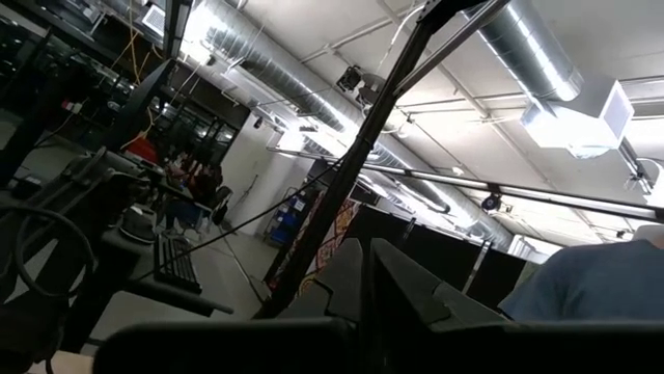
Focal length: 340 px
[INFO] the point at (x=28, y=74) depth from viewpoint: 4.3 metres.
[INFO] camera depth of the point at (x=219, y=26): 3.8 metres.
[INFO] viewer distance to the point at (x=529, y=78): 2.0 metres.
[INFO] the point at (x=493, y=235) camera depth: 5.2 metres.
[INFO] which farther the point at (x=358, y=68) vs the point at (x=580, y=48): The point at (x=358, y=68).
